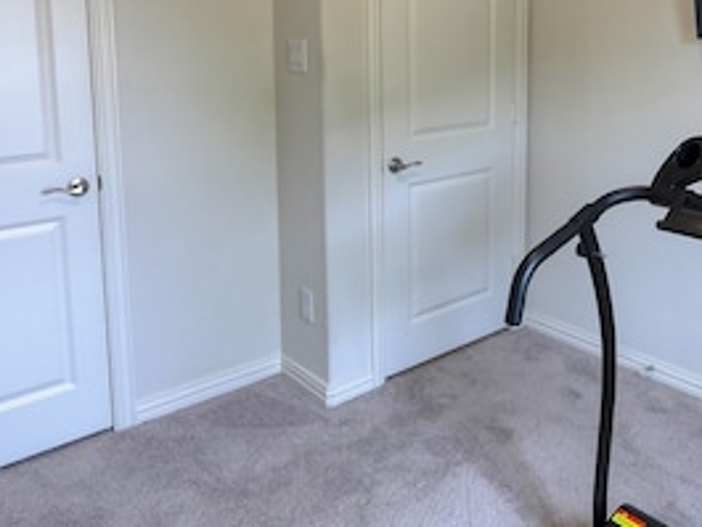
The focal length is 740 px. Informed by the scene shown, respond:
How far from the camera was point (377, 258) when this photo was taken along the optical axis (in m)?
3.05

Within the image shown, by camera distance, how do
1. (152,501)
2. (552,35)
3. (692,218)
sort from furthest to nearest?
(552,35) > (152,501) > (692,218)

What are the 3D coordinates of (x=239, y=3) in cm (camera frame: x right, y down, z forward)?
(-41, -100, 284)

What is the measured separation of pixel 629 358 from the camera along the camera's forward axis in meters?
3.14

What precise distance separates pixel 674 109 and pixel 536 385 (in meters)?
1.25

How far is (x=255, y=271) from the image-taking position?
3.21m

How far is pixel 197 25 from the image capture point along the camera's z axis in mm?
2785

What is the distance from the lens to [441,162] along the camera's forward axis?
123 inches

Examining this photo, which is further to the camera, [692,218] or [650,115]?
[650,115]

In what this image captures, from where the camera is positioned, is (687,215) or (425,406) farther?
(425,406)

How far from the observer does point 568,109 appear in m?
3.13

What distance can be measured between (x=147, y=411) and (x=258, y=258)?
67 cm

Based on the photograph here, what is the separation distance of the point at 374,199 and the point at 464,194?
1.63 feet

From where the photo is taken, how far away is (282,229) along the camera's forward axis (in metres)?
3.18

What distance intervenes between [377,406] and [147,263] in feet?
3.32

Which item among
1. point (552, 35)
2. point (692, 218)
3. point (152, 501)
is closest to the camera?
point (692, 218)

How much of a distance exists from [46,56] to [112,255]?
722mm

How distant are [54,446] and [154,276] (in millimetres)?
629

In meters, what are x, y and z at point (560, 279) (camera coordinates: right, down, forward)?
(0.98, 0.07, 3.39)

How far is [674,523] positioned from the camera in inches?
88.3

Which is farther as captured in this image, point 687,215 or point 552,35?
point 552,35

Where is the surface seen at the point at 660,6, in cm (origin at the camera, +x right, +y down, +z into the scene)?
(121, -100, 261)

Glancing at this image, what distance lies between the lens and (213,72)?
9.44 feet
